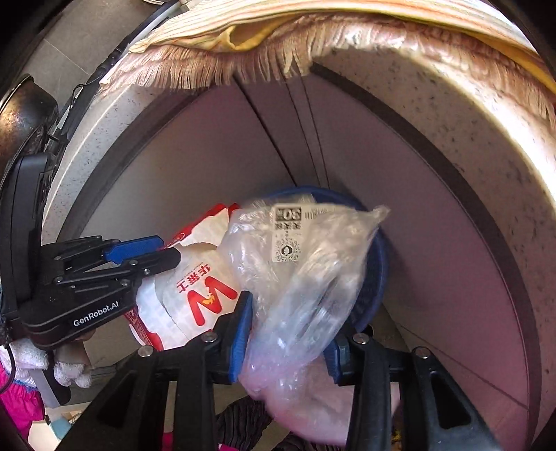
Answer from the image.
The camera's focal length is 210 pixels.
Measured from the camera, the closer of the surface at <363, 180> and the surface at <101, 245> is the surface at <101, 245>.
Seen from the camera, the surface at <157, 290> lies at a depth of 15.3cm.
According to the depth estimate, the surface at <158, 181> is 24.3cm from the camera.
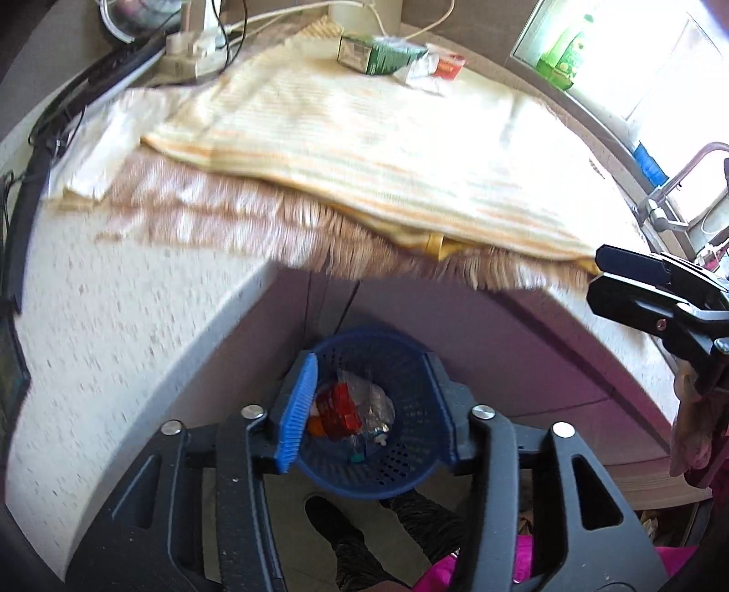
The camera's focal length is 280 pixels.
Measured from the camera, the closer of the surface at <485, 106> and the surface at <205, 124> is the surface at <205, 124>.
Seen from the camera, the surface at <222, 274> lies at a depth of 13.7cm.
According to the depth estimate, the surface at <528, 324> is 26.1cm from the camera.
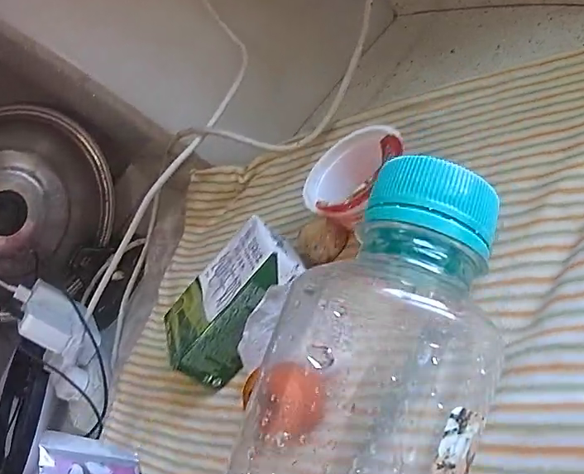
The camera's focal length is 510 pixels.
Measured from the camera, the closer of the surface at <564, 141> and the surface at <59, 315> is the surface at <564, 141>.
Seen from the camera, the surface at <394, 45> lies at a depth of 51.4cm.
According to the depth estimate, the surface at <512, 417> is 18.8cm from the camera.
